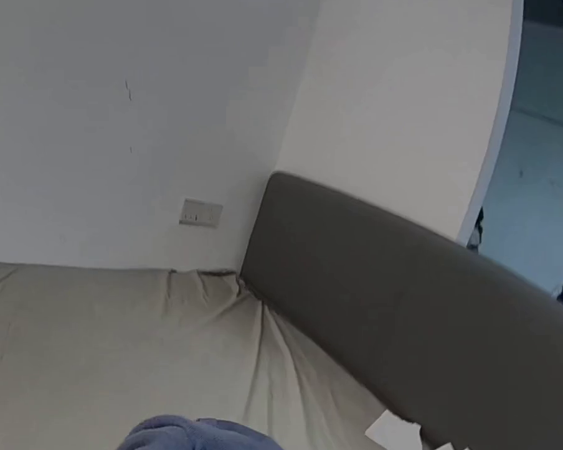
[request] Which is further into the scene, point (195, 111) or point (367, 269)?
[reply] point (195, 111)
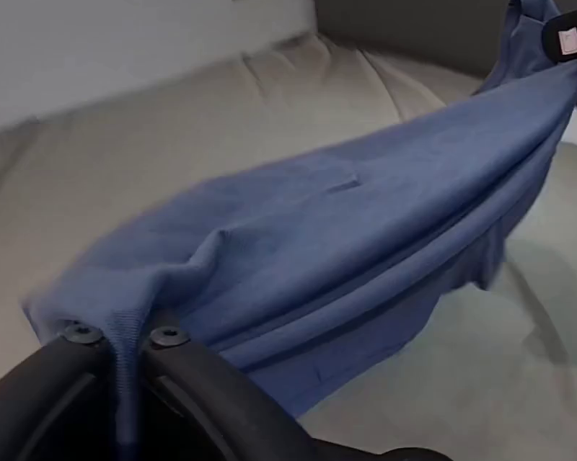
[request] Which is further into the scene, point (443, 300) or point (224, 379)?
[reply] point (443, 300)
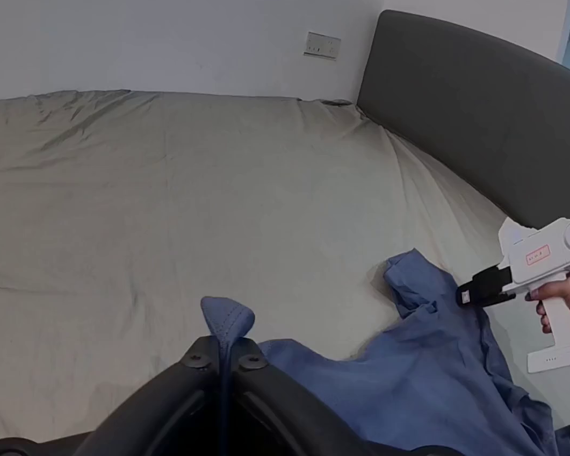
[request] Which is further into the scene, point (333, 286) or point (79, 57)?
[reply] point (79, 57)
